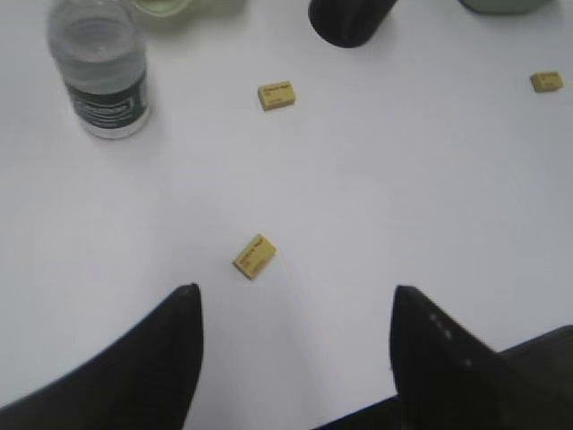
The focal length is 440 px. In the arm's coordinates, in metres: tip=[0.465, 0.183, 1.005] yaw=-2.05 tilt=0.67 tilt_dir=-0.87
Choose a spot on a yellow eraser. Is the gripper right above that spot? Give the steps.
Yellow eraser: pixel (260, 251)
Spot straight below the gripper: (208, 315)
Gap right in the image ~ 0.035 m
Gap up in the image ~ 0.046 m
Image right, in the arm's axes = (cos(yaw), sin(yaw)) = (cos(-2.05), sin(-2.05)) = (-0.461, -0.887)
Image up, in the arm's axes = (-sin(yaw), cos(yaw)) = (0.887, -0.461)
Move = gap right * image right + gap up * image up = 0.035 * (-0.461, -0.887) + 0.046 * (0.887, -0.461) = (0.025, -0.052) m
New position = tip + move = (0.465, 0.183) + (0.025, -0.052) = (0.490, 0.131) m
Length of the move = sqrt(0.025**2 + (-0.052)**2) = 0.058 m
Lined up (within 0.02 m)? 0.058 >= 0.02, so no
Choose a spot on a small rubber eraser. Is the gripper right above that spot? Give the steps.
Small rubber eraser: pixel (546, 81)
Spot straight below the gripper: (208, 315)
Gap right in the image ~ 0.322 m
Gap up in the image ~ 0.230 m
Image right, in the arm's axes = (cos(yaw), sin(yaw)) = (cos(-2.05), sin(-2.05)) = (-0.461, -0.887)
Image up, in the arm's axes = (-sin(yaw), cos(yaw)) = (0.887, -0.461)
Move = gap right * image right + gap up * image up = 0.322 * (-0.461, -0.887) + 0.230 * (0.887, -0.461) = (0.056, -0.392) m
New position = tip + move = (0.465, 0.183) + (0.056, -0.392) = (0.521, -0.209) m
Length of the move = sqrt(0.056**2 + (-0.392)**2) = 0.396 m
Lined up (within 0.02 m)? 0.396 >= 0.02, so no
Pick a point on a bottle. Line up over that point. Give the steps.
Bottle: pixel (94, 35)
Spot straight below the gripper: (208, 315)
Gap right in the image ~ -0.083 m
Gap up in the image ~ 0.158 m
Image right, in the arm's axes = (cos(yaw), sin(yaw)) = (cos(-2.05), sin(-2.05)) = (-0.461, -0.887)
Image up, in the arm's axes = (-sin(yaw), cos(yaw)) = (0.887, -0.461)
Move = gap right * image right + gap up * image up = -0.083 * (-0.461, -0.887) + 0.158 * (0.887, -0.461) = (0.178, 0.001) m
New position = tip + move = (0.465, 0.183) + (0.178, 0.001) = (0.643, 0.184) m
Length of the move = sqrt(0.178**2 + 0.001**2) = 0.178 m
Lined up already (within 0.02 m)? 0.178 >= 0.02, so no
